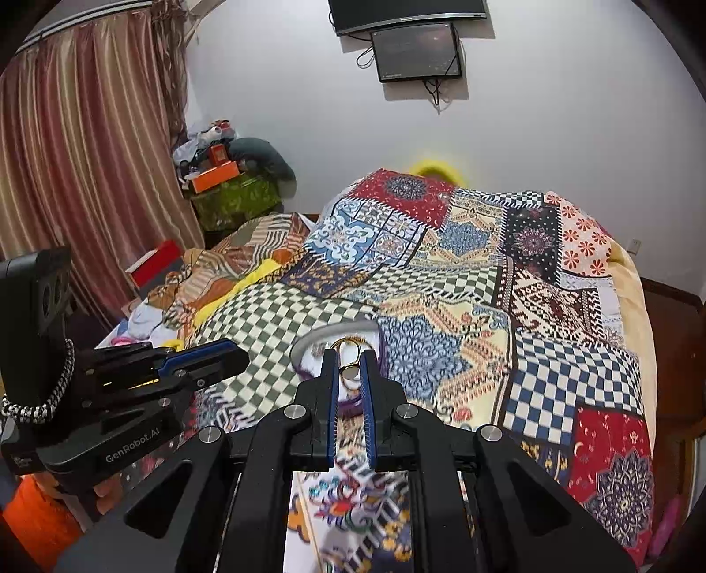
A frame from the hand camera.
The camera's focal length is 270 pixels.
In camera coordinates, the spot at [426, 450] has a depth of 0.061 metres.
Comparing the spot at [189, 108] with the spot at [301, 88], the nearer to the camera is the spot at [301, 88].
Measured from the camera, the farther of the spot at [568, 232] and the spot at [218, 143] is the spot at [218, 143].
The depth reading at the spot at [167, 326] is 0.692 metres.
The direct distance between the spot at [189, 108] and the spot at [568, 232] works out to 2.471 metres.
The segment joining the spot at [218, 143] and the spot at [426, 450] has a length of 1.709 metres.
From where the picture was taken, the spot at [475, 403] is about 0.203 metres away.
